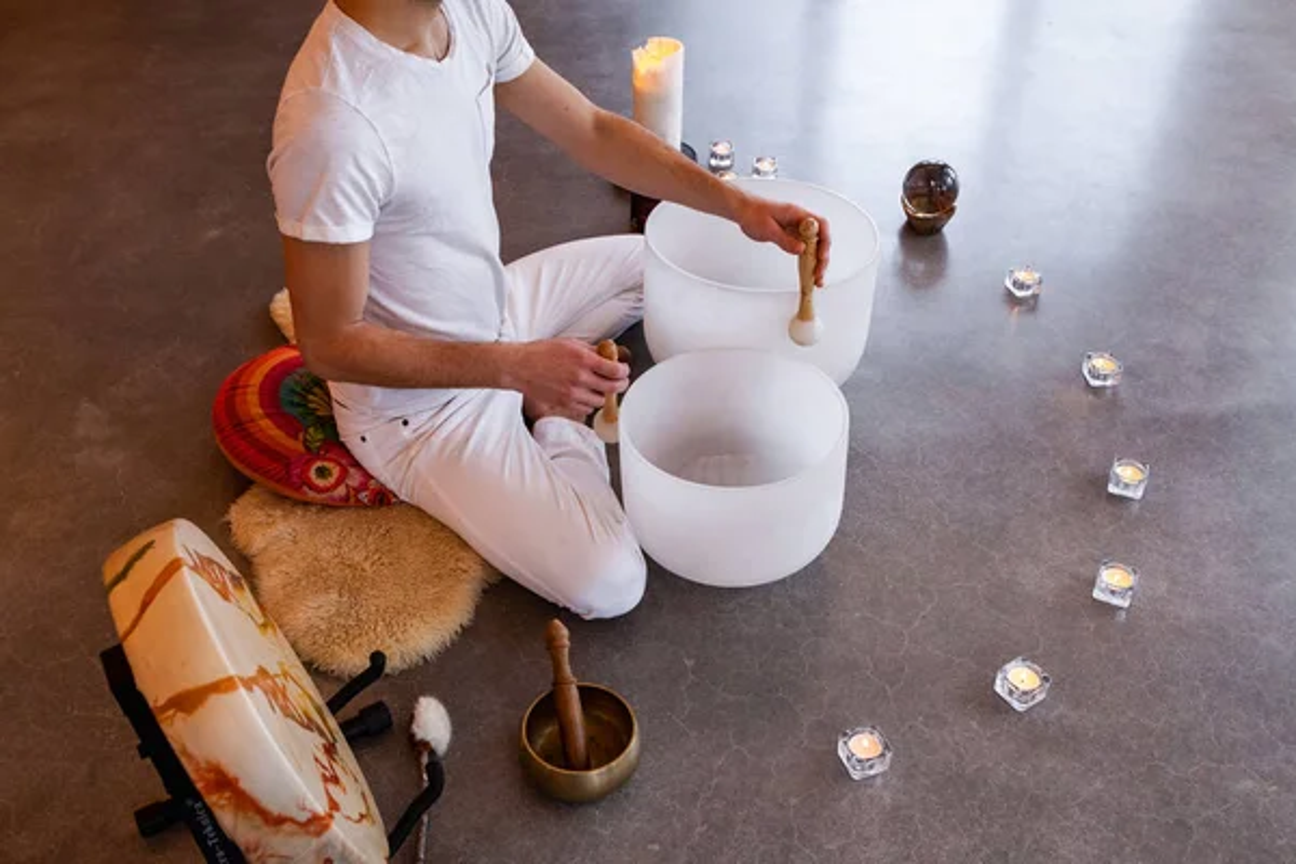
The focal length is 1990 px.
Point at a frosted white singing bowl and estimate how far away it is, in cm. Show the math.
Location: (733, 465)
Endpoints: (731, 586), (735, 351)
Apparent size = √((735 − 731)² + (586 − 351)²) = 235 px
Physical size ≈ 31.2 cm
Distance = focal length × physical size ÷ apparent size = 1990 × 31.2 ÷ 235 = 264.2 cm
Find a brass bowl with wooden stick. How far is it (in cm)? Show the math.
Location: (577, 733)
Endpoints: (554, 621), (592, 800)
Apparent size = √((592 − 554)² + (800 − 621)²) = 183 px
Physical size ≈ 22.0 cm
Distance = focal length × physical size ÷ apparent size = 1990 × 22.0 ÷ 183 = 239.2 cm
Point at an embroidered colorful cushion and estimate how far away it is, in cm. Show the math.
Location: (290, 433)
Endpoints: (232, 374), (359, 504)
Apparent size = √((359 − 232)² + (504 − 374)²) = 182 px
Physical size ≈ 25.1 cm
Distance = focal length × physical size ÷ apparent size = 1990 × 25.1 ÷ 182 = 274.4 cm
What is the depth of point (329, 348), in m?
2.435
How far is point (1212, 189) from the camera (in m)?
3.418
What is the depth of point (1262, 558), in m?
2.637
